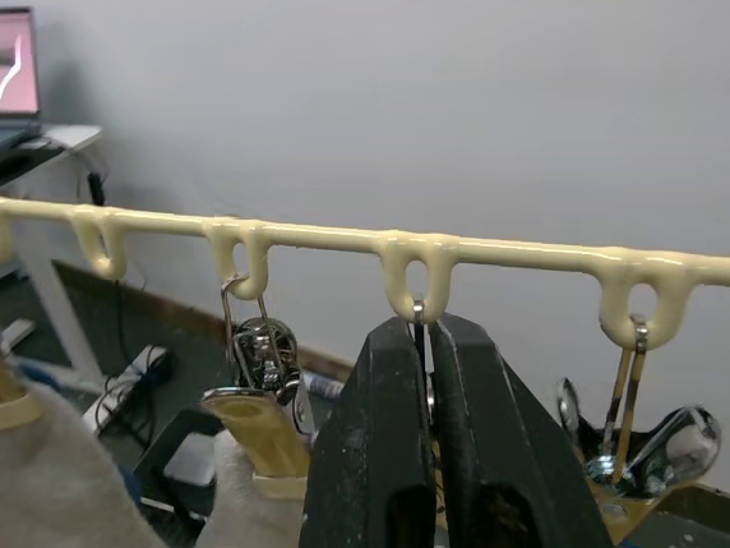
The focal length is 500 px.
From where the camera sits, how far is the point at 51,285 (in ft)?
3.337

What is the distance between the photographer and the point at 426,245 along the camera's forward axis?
9.6 cm

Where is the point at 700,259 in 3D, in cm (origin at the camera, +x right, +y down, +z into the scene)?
(6.0, -0.2, 8.7)

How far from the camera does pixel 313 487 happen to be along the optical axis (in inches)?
2.46

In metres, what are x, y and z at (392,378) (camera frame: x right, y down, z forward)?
(0.004, 0.015, 0.074)

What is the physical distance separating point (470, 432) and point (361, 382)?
0.70 inches

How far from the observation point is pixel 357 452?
63 millimetres

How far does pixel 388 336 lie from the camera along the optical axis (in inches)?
3.29

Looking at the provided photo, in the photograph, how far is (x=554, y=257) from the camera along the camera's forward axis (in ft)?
0.308

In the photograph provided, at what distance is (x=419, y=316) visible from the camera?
95mm

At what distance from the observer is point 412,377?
7.4 cm

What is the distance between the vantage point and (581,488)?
6.2 cm

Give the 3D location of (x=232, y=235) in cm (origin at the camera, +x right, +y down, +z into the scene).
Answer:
(-2.9, -0.8, 11.0)

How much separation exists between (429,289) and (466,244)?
1.1 cm
